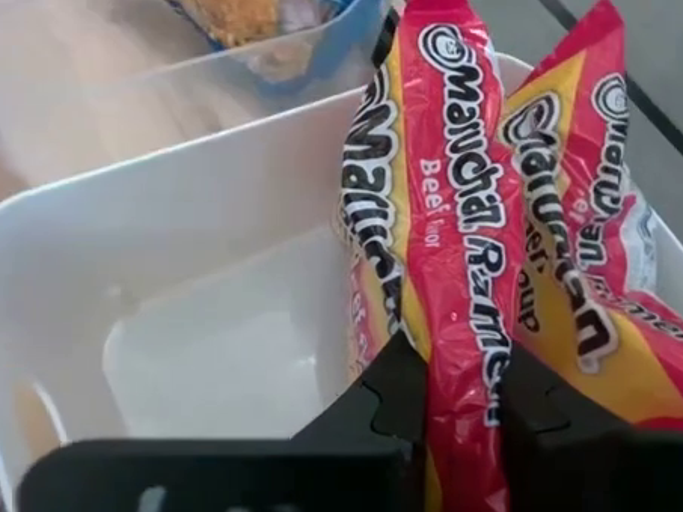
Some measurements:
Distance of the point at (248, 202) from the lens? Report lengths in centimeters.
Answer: 19.5 cm
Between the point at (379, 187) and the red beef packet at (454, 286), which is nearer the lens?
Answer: the red beef packet at (454, 286)
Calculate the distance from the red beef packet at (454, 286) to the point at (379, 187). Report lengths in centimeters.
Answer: 3.3 cm
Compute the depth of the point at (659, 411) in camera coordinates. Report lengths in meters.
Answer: 0.104 m
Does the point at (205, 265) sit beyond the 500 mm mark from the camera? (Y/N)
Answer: N
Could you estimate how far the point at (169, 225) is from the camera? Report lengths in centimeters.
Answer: 18.3 cm
